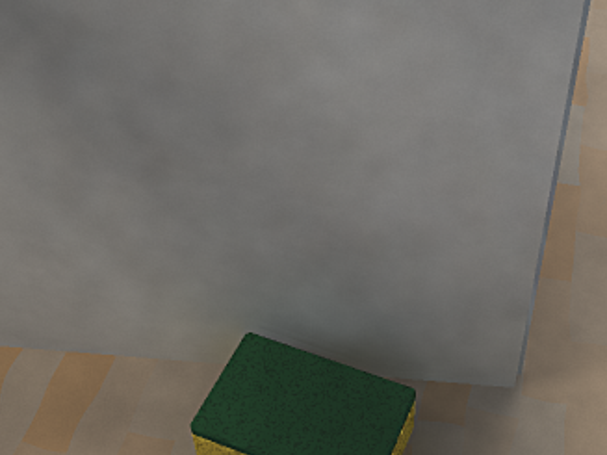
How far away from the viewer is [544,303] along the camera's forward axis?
21.09 inches

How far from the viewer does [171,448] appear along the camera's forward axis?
489 millimetres

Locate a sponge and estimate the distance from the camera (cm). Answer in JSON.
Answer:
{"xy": [305, 428], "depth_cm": 45.6}

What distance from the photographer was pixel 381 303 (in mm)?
467

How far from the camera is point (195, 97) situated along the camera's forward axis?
38.9 cm

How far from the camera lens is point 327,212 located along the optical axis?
0.426 metres

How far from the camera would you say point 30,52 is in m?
0.384

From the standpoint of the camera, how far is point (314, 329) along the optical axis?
488 millimetres

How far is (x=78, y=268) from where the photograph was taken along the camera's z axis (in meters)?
0.478
